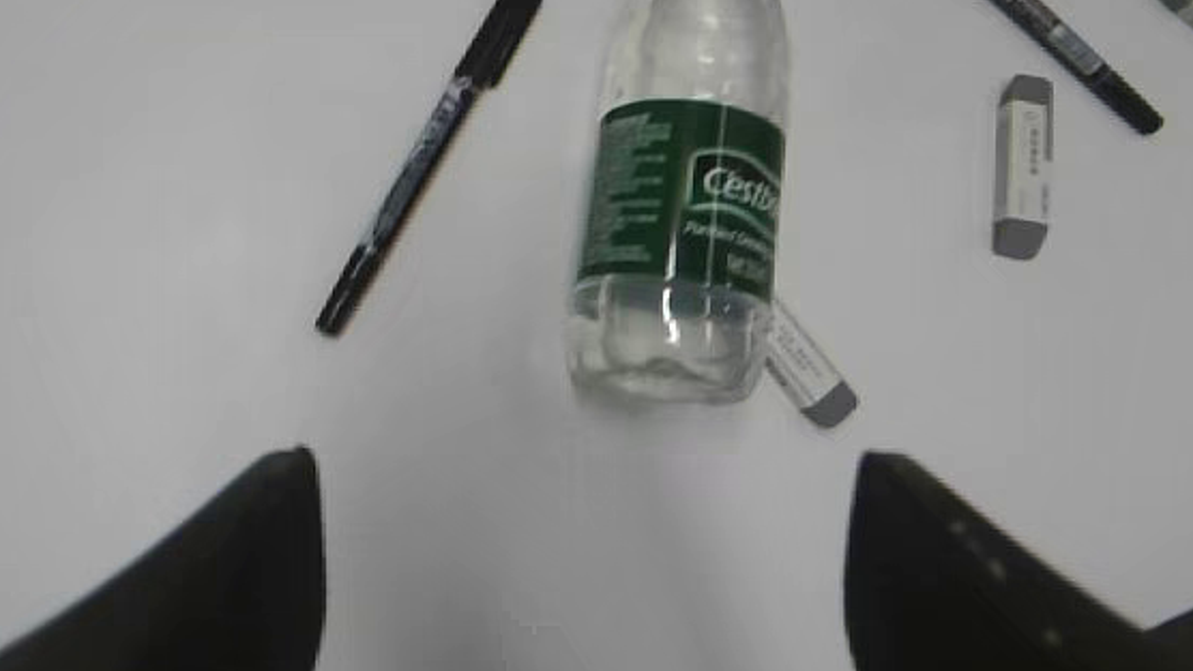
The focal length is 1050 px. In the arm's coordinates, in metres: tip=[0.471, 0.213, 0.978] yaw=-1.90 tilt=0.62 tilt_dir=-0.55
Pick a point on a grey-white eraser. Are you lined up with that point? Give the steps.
Grey-white eraser: pixel (812, 371)
Going straight down, the gripper lands at: (462, 520)
Error right in the picture ≈ 0.110 m
Error up in the picture ≈ 0.048 m
Picture right, in the arm's axes = (cos(yaw), sin(yaw)) = (cos(-1.90), sin(-1.90)) = (-0.323, -0.946)
Picture up, in the arm's axes = (-sin(yaw), cos(yaw)) = (0.946, -0.323)
Move = error right × picture right + error up × picture up = 0.110 × (-0.323, -0.946) + 0.048 × (0.946, -0.323) = (0.010, -0.120) m
New position = tip + move = (0.471, 0.213) + (0.010, -0.120) = (0.481, 0.093) m
Length of the move = √(0.010² + (-0.120)²) = 0.120 m
Lined up (within 0.02 m)? 0.120 ≥ 0.02, so no
